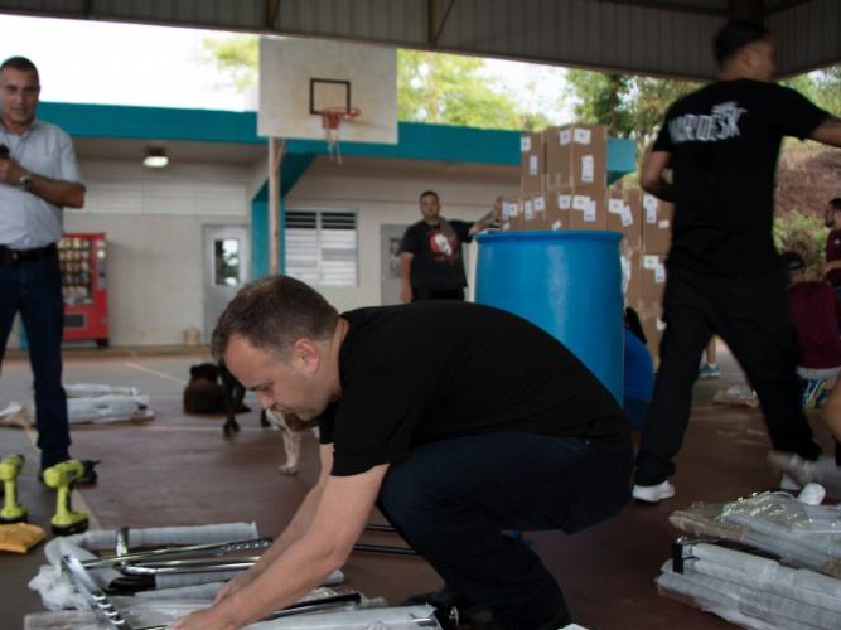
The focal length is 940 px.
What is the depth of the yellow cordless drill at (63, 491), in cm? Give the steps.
Opposite edges: (61, 462), (73, 534)
Physical size ≈ 28.2 cm
Size in the image = √((73 − 61)² + (534 − 462)²) = 73 px
Depth = focal length × physical size / size in the image = 940 × 28.2 / 73 = 363.1 cm
